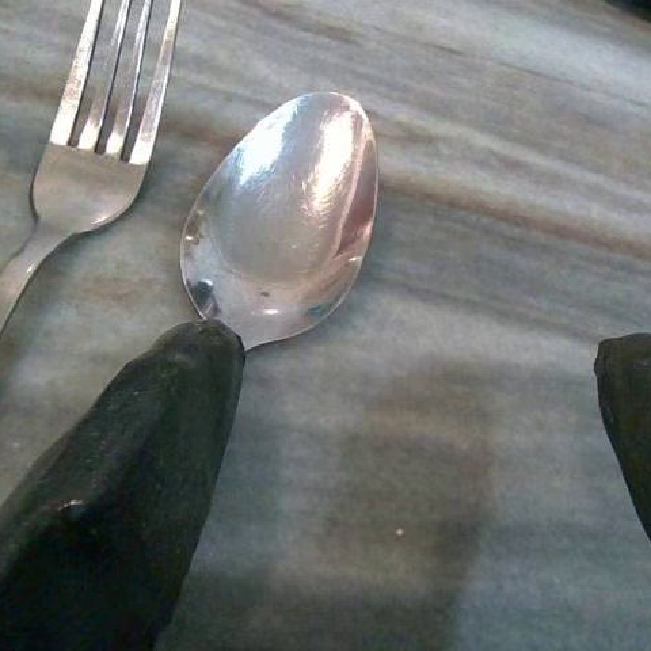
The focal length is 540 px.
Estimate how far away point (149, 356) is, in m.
0.080
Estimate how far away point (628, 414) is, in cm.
9.0
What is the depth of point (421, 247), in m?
0.140
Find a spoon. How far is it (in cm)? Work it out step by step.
Location: (284, 219)
Opposite edges: (219, 165), (360, 267)
Apparent size = sqrt((360 - 219)^2 + (267 - 165)^2) = 174 px
True size ≈ 4.0 cm
Distance = focal length * true size / apparent size = 540 * 4.0 / 174 = 12.4 cm
